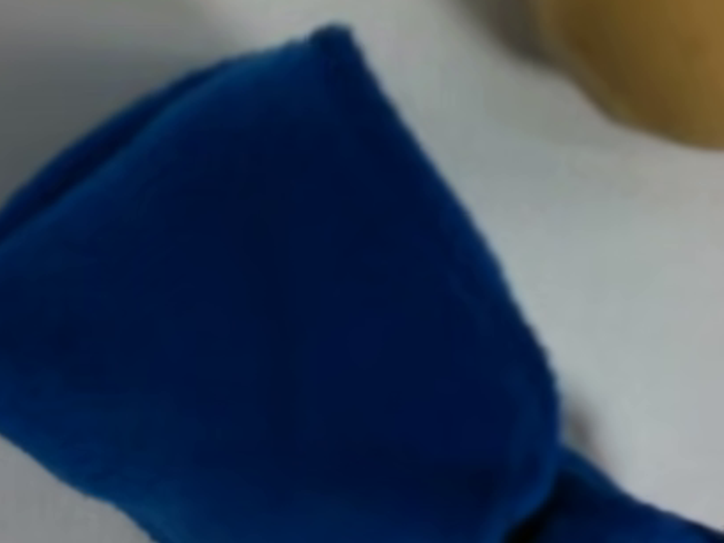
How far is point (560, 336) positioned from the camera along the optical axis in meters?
0.192

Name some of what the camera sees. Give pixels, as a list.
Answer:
- cloth [261,423]

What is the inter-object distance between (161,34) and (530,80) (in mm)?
60

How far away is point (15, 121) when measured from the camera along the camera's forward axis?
6.40 inches

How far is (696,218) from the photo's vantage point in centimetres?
19.3

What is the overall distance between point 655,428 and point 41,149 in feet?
0.390

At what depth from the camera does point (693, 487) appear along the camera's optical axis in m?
0.205

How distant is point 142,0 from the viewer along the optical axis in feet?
0.536

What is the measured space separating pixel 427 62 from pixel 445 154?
1.5 centimetres

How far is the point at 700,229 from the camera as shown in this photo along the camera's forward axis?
7.61 inches

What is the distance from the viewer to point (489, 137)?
7.09 inches

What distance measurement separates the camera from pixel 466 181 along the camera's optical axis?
0.181 metres

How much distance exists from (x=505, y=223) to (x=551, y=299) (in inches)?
0.67

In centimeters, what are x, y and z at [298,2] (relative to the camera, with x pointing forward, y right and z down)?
(16.9, -1.0, -4.2)

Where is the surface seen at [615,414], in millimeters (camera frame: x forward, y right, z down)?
(198, 47, 27)
